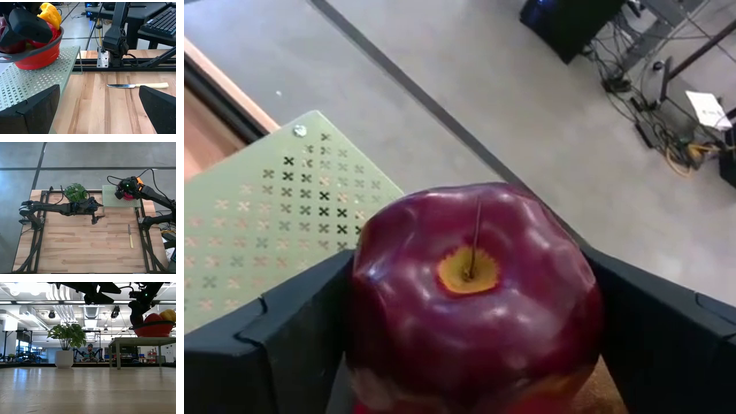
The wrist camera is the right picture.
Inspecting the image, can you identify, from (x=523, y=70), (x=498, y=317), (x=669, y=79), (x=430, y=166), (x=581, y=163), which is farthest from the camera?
(x=669, y=79)

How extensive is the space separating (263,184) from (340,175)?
0.047m

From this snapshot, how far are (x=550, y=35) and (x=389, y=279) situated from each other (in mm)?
2720

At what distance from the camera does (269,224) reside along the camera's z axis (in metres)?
0.211

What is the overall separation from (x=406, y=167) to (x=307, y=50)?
2.219ft

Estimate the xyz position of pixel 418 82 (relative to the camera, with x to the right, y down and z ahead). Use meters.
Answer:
(-0.207, -0.610, 1.820)

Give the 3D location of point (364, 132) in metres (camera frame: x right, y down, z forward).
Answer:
(-0.397, -0.307, 1.528)

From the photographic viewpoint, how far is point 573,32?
2.407 meters

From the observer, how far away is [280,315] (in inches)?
2.63

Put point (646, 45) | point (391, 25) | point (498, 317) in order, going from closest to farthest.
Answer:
point (498, 317) < point (391, 25) < point (646, 45)

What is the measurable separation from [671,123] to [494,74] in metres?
1.415

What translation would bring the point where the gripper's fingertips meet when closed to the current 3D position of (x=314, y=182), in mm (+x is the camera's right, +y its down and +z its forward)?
(-98, -33, 125)

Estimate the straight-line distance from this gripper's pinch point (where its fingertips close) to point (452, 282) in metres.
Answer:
0.027

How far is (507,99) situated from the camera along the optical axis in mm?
2079

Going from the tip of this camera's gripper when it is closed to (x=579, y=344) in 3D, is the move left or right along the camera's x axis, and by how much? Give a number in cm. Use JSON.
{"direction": "right", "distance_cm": 2.0}

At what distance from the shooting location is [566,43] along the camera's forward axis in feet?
8.101

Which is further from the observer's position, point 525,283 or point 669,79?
point 669,79

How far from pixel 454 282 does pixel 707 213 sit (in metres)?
2.815

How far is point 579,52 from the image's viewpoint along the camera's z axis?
2479 millimetres

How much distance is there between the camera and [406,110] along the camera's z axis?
1689 millimetres

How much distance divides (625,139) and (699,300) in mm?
2590

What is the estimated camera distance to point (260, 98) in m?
1.375

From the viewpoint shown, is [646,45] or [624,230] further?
[646,45]

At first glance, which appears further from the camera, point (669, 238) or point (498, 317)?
point (669, 238)

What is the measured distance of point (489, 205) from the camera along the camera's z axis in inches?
3.60

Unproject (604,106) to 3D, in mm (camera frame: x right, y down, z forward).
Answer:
(945, -662, 2501)

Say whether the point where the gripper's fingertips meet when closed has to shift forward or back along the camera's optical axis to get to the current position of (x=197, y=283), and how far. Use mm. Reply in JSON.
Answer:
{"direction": "forward", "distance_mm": 72}
